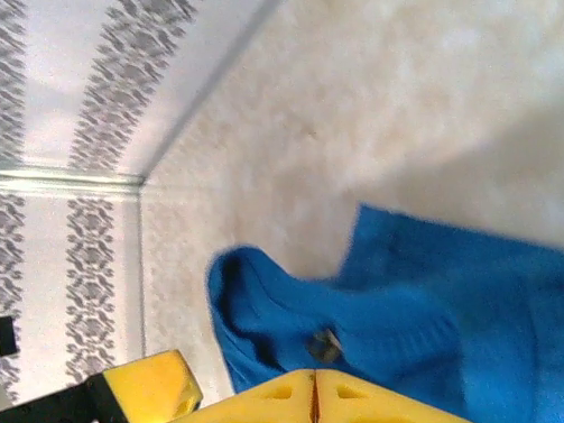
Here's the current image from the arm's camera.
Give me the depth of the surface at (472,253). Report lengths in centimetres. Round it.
About 18cm.
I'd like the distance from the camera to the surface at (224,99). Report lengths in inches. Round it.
About 17in.
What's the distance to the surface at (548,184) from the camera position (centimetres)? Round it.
About 16cm.
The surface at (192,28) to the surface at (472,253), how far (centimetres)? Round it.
About 36cm.
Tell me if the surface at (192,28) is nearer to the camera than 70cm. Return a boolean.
True
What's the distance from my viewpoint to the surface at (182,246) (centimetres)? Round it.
About 55cm.
